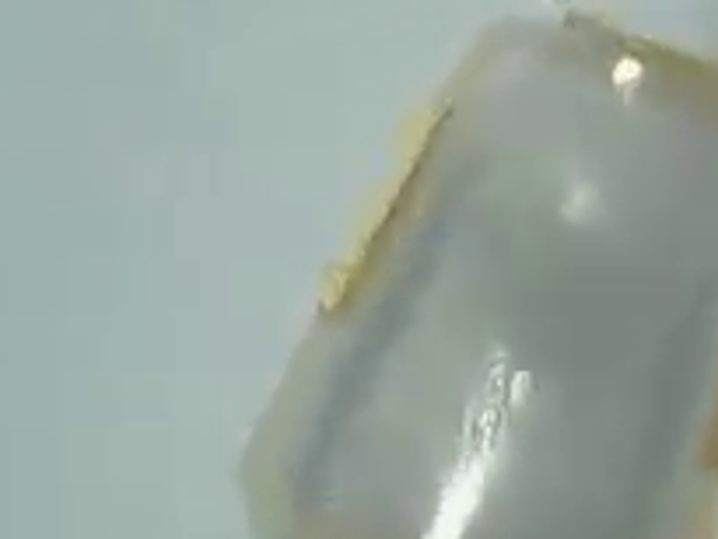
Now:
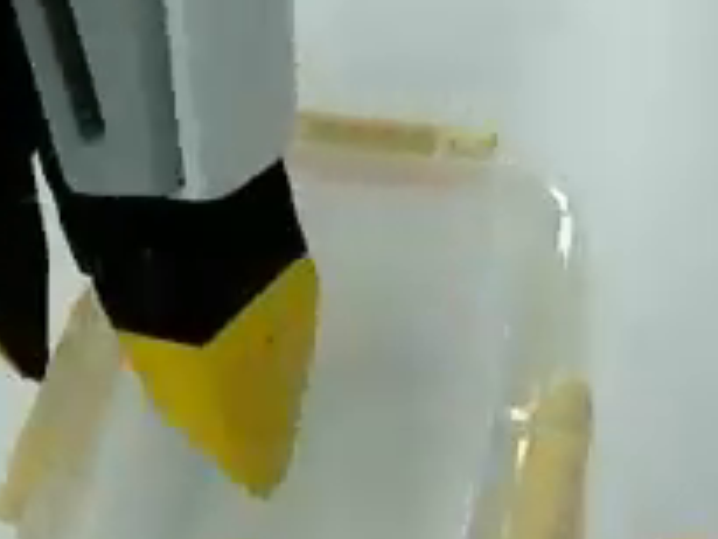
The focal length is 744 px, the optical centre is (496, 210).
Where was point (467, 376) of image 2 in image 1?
[636, 263]
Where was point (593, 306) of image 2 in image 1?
out of view
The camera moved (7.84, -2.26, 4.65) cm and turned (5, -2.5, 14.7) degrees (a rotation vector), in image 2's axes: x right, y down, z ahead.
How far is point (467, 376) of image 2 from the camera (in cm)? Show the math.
Same point in image 1: (636, 263)
Lens distortion: small
Without the rotation = (636, 263) rotated by (-5, 2.5, -14.7) degrees = (688, 287)
Shift in x = 688 − 467 = 221 px
Pixels from centre = 688 − 496 = 192 px
Depth = (focal length × move right − pixels from centre × move ahead) ÷ shift = (744 × 7.84 − 192 × 4.65) ÷ 221 = (5832.96 − 892.8) ÷ 221 = 4940.16 ÷ 221 = 22.4 cm
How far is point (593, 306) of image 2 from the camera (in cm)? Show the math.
Same point in image 1: out of view, so can't triangulate
Depth by eye ≈ 22.9 cm
